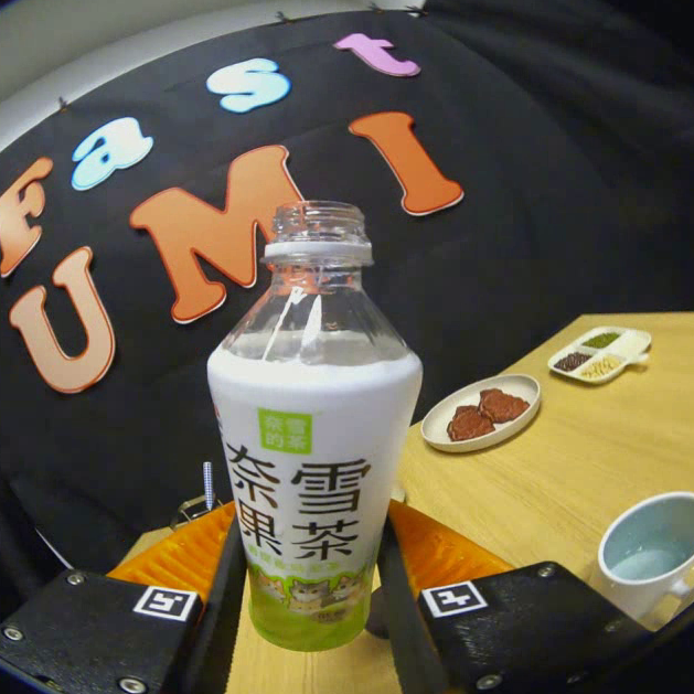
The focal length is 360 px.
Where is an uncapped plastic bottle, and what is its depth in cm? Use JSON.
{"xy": [312, 460], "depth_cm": 8.1}
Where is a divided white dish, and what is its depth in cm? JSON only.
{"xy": [602, 354], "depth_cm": 42.8}
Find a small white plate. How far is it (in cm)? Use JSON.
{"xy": [480, 413], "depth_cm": 48.7}
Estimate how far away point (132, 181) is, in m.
0.624
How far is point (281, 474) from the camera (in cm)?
8.4
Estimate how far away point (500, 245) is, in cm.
64.8
